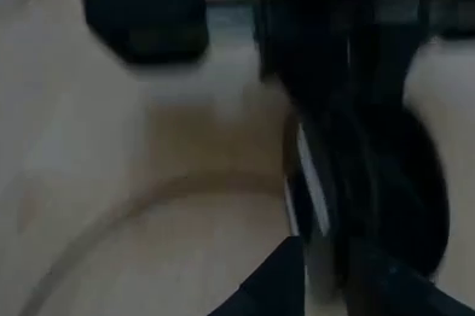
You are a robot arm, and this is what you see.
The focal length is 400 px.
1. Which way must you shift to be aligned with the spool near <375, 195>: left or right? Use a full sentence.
Relative to the end effector, the spool near <375, 195> falls on the right.
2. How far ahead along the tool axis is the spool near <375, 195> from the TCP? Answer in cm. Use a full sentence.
The forward distance from the fingertips along the approach axis to the spool near <375, 195> is 2.5 cm.
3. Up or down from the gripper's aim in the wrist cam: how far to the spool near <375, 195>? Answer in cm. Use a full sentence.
In the end effector frame, the vertical misalignment between the approach axis and the spool near <375, 195> is 0.6 cm up.
